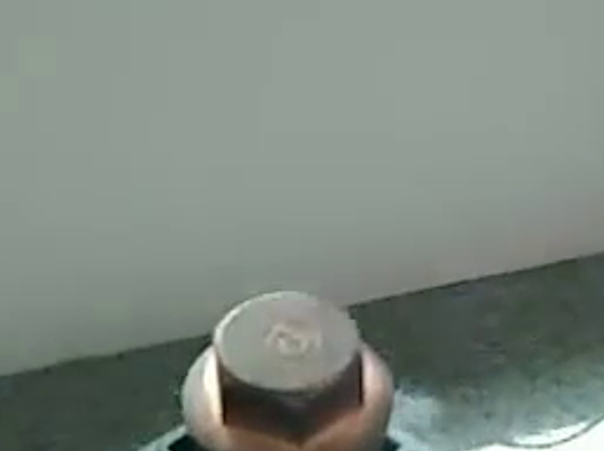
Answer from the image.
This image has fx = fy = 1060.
From this vantage point, how far off is the spot at 443,426? Roughly is fine. Answer: approximately 49 cm
how far is the spot at 83,99 from the spot at 365,69 in real life
Roughly is fine. Answer: approximately 13 cm
what depth is the spot at 113,442 at
Roughly is fine. Answer: approximately 49 cm
In three-dimensional space, how far apart are the spot at 3,254 and the spot at 57,118? Roughly is fine. Answer: approximately 7 cm
Estimate the distance between the camera and the spot at 57,118. Roughly is fine. Answer: approximately 48 cm
what depth is the spot at 212,109 at
Roughly is fine. Answer: approximately 50 cm
